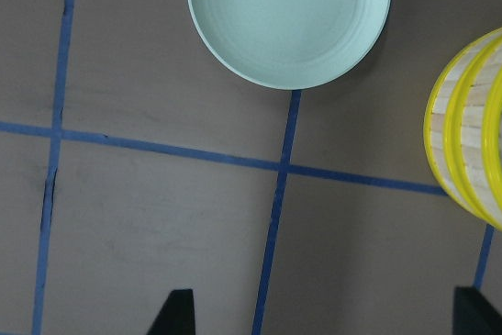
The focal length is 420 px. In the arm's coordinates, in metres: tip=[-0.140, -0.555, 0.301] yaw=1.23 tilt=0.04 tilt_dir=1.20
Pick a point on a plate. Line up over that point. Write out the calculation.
Plate: pixel (288, 1)
Where the gripper would land: (288, 169)
Error right in the picture ≈ 0.002 m
Error up in the picture ≈ 0.175 m
Picture right, in the arm's axes = (cos(yaw), sin(yaw)) = (cos(1.23), sin(1.23)) = (0.334, 0.942)
Picture up, in the arm's axes = (-sin(yaw), cos(yaw)) = (-0.942, 0.334)
Move = error right · picture right + error up · picture up = 0.002 · (0.334, 0.942) + 0.175 · (-0.942, 0.334) = (-0.164, 0.060) m
New position = tip + move = (-0.140, -0.555) + (-0.164, 0.060) = (-0.304, -0.495) m
Length of the move = √((-0.164)² + 0.060²) = 0.175 m
Already lined up (within 0.02 m)? 0.175 ≥ 0.02, so no
